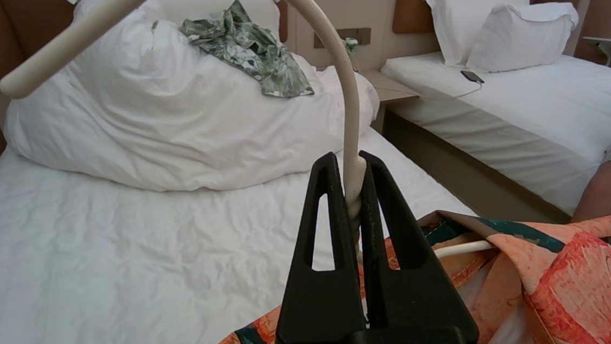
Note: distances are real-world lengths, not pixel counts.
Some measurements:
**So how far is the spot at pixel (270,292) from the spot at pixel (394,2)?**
180.0 centimeters.

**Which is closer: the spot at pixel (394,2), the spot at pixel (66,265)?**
The spot at pixel (66,265).

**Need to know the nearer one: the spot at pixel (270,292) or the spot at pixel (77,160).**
The spot at pixel (270,292).

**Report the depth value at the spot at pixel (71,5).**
131.8 centimeters.

